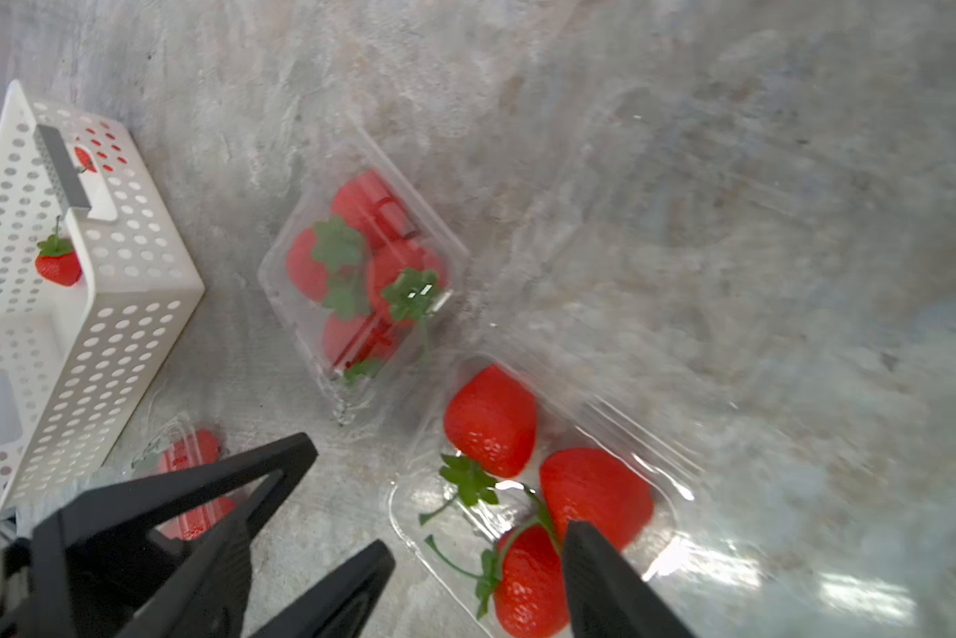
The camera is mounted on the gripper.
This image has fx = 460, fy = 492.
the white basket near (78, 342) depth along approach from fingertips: 19 cm
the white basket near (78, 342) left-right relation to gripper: left
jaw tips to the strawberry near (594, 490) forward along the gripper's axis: 6 cm
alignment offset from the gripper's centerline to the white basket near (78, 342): 22 cm to the left, 8 cm down
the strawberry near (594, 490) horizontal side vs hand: right
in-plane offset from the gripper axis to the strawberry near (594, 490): 7 cm to the right, 5 cm down
